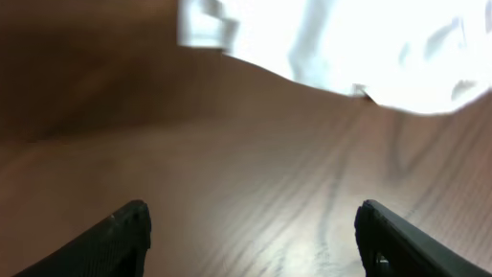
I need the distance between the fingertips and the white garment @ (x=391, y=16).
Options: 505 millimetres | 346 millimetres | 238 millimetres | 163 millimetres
238 millimetres

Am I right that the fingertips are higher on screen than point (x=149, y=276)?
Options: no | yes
yes

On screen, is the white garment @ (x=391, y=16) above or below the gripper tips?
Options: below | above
above

